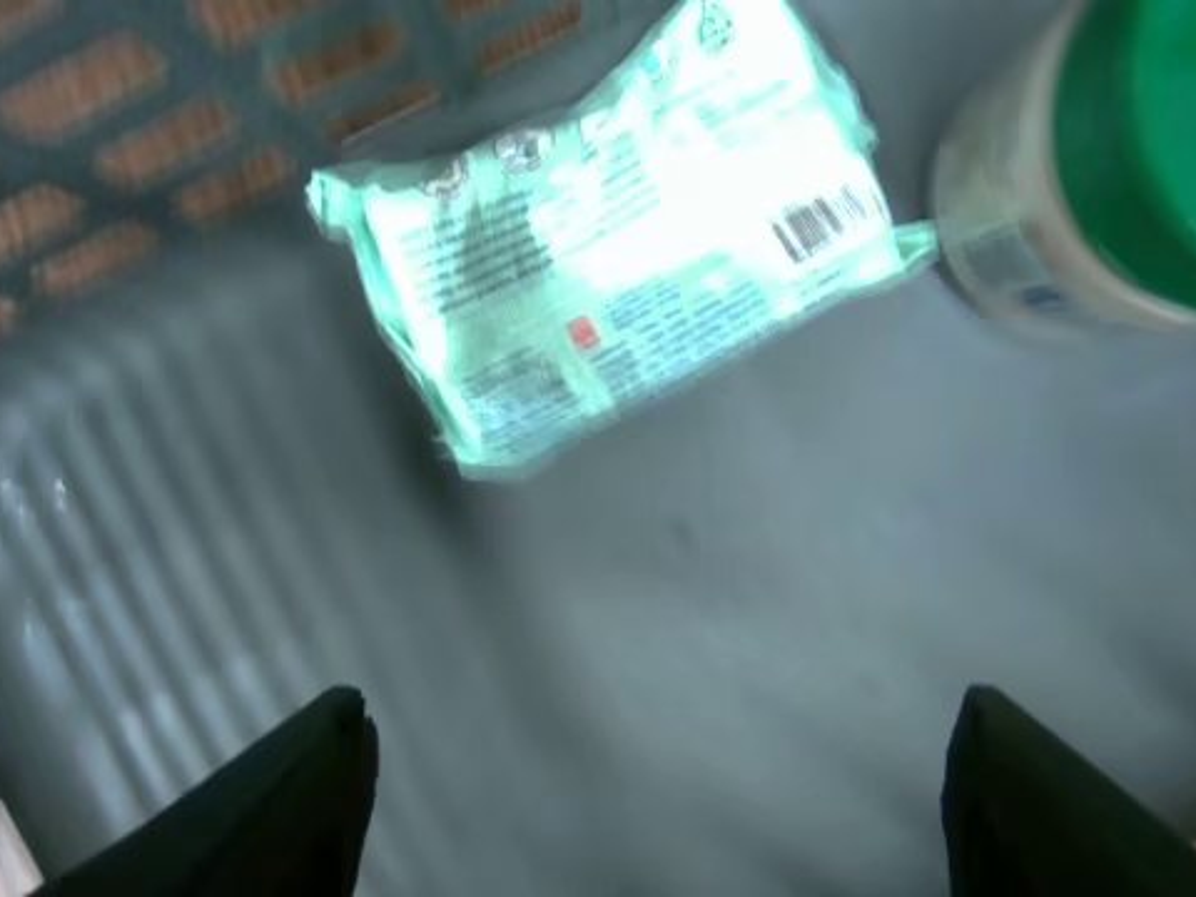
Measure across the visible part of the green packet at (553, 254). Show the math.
True size ≈ 11.3 cm
Edges: (386, 340), (856, 99)
Size in the image = √((856 − 386)² + (340 − 99)²) = 528 px
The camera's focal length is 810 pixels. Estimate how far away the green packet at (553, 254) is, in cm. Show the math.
Depth = focal length × true size / size in the image = 810 × 11.3 / 528 = 17.3 cm
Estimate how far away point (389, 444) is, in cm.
20.4
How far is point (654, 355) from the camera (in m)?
0.172
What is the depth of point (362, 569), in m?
0.207
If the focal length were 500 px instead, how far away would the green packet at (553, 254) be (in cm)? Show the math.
Depth = focal length × true size / size in the image = 500 × 11.3 / 528 = 10.7 cm
